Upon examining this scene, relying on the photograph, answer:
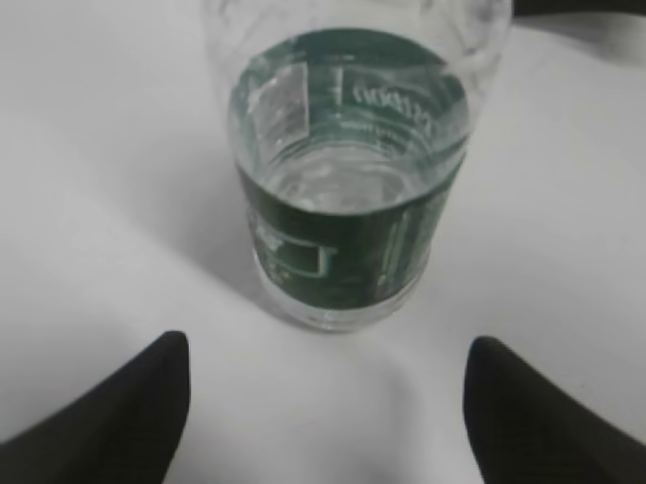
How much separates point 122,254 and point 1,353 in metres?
0.048

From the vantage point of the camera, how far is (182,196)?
19.7cm

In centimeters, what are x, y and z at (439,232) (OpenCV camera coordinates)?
(4.4, 0.3, 18.8)

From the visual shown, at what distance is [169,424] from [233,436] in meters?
0.050

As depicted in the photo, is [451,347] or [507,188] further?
[507,188]

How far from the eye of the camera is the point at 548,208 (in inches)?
7.70

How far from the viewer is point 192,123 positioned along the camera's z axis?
220 millimetres

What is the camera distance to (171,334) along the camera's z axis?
11.3 cm

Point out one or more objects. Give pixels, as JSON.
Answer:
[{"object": "bottle", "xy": [347, 182]}]

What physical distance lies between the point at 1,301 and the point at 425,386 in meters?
0.145

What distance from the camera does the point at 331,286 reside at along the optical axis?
129mm

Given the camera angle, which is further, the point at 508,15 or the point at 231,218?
the point at 508,15

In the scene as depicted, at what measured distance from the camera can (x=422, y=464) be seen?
0.475 feet

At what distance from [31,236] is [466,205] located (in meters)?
0.166

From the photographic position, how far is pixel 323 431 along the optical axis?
14.9 centimetres

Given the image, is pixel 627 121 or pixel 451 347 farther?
pixel 627 121

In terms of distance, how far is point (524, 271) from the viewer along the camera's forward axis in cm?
18.0

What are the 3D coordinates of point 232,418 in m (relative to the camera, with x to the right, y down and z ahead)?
(-0.027, 0.059, 0.151)
